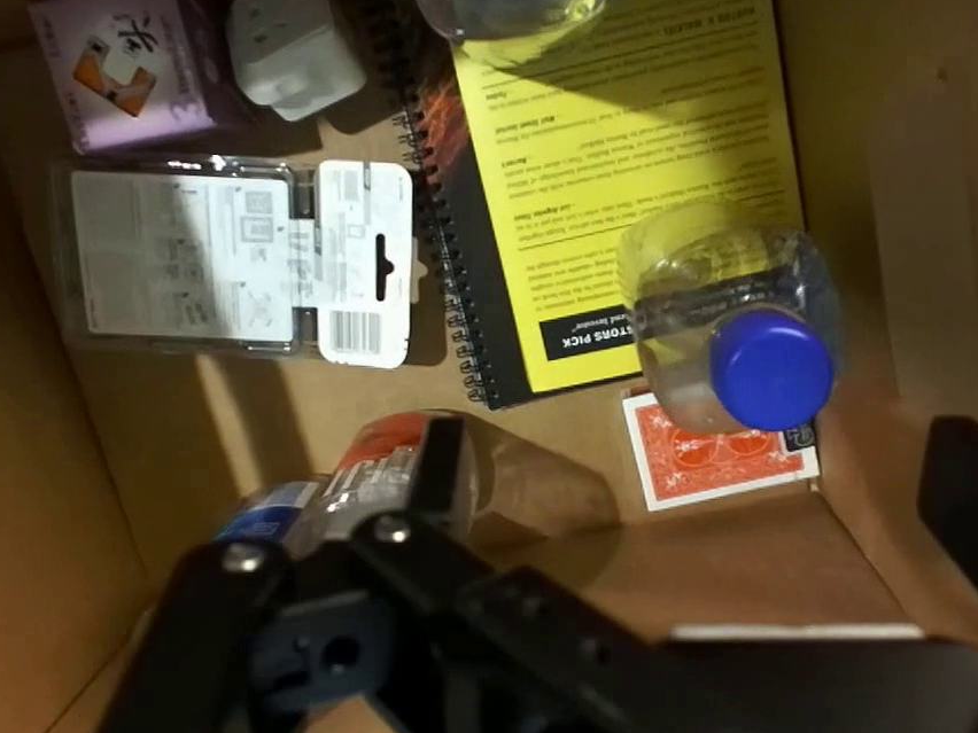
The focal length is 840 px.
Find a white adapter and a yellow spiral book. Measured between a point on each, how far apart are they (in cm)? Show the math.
White adapter: pixel (293, 41), depth ≈ 35.0 cm
Yellow spiral book: pixel (643, 150), depth ≈ 37.5 cm
Difference across the image ≈ 15.3 cm
Depth difference = 37.5 - 35.0 = 2.5 cm
Straight-line distance = √(difference across the image² + depth difference²) = √(15.3² + 2.5²) = 15.5 cm
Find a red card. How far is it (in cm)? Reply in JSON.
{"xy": [689, 460], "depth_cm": 44.0}
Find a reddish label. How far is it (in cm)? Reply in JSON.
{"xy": [379, 472], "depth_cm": 36.2}
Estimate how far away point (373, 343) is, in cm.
41.9
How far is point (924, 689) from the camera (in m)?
0.09
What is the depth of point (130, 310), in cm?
41.8
